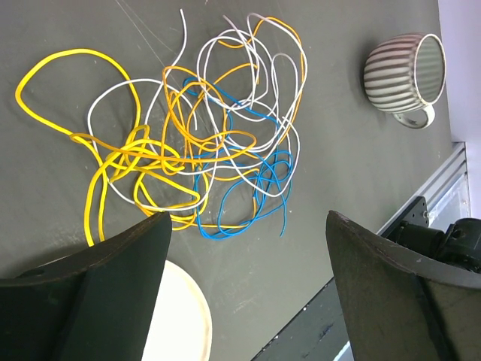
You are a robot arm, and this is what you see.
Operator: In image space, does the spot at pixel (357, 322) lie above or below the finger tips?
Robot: below
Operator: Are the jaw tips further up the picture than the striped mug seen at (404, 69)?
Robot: no
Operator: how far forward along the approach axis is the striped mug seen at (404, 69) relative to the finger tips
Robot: 0.25 m
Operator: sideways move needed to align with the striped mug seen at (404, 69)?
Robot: 0.19 m right
